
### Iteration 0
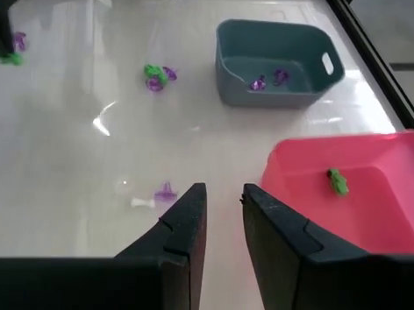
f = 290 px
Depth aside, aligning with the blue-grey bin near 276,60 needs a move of 0.095 m to the right and 0.034 m up.

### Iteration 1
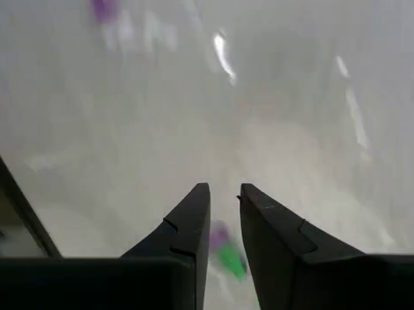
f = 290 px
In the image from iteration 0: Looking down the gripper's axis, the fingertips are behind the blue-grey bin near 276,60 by 0.340 m.
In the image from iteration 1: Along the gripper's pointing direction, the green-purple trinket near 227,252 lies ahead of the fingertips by 0.098 m.
